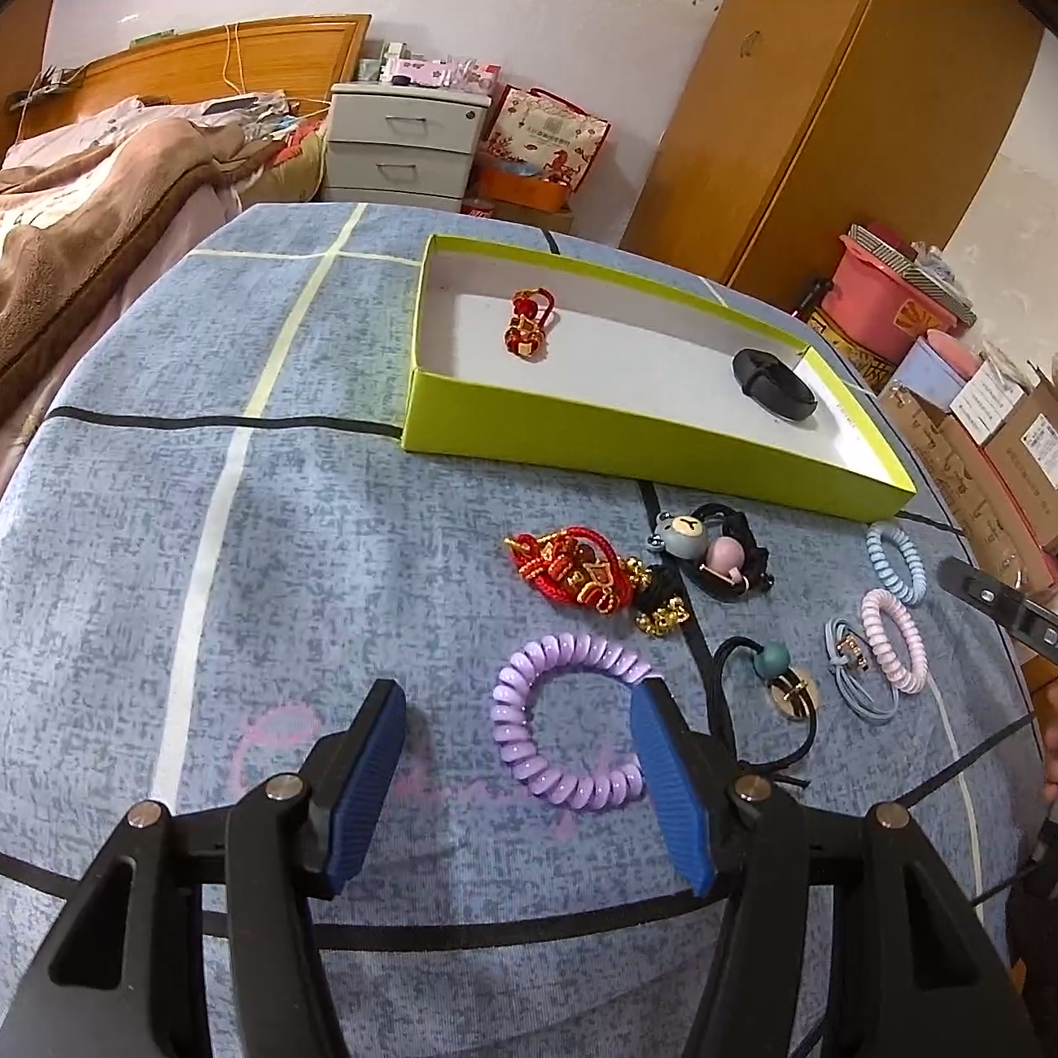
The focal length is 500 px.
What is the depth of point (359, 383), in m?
0.187
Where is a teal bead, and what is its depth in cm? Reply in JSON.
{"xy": [774, 659], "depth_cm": 15.2}
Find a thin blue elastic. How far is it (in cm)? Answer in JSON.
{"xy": [910, 592], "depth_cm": 21.3}
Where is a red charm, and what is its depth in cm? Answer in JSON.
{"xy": [570, 563], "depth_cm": 14.5}
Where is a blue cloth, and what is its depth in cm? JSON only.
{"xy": [362, 563], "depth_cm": 14.4}
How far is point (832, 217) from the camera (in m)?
0.756
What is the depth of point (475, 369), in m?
0.211
